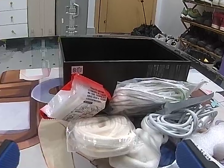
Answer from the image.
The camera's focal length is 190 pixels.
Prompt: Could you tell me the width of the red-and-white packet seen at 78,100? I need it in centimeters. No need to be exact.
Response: 5 centimeters

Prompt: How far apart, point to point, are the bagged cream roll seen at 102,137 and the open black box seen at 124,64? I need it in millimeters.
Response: 106 millimeters

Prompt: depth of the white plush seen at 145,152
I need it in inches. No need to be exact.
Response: 6 inches

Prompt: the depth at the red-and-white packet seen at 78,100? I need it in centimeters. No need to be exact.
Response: 18 centimeters

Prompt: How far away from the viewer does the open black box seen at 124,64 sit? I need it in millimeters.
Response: 222 millimeters

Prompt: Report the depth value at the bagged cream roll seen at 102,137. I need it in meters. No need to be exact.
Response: 0.15 meters

